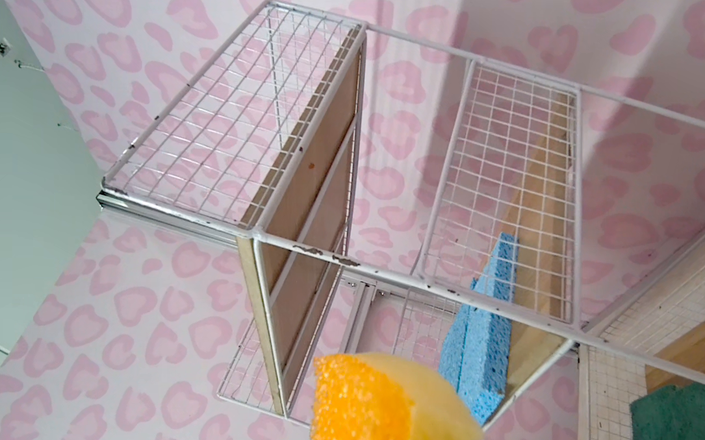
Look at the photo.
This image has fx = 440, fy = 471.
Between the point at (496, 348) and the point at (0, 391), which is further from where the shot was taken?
the point at (0, 391)
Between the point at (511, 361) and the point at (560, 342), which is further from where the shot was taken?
the point at (511, 361)
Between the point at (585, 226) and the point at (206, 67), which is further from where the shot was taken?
the point at (585, 226)
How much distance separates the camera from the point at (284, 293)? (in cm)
about 31.2 cm
